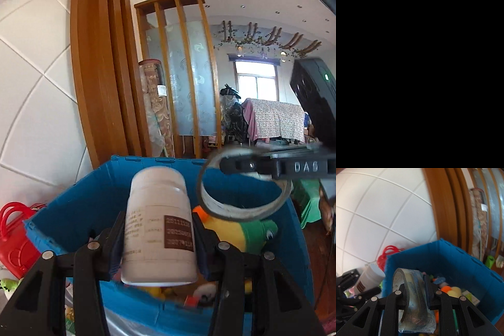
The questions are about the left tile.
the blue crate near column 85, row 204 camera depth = 45 centimeters.
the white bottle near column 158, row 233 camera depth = 8 centimeters.
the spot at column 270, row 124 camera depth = 275 centimeters.
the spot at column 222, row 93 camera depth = 335 centimeters.
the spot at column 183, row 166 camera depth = 47 centimeters.
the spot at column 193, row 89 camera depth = 128 centimeters.
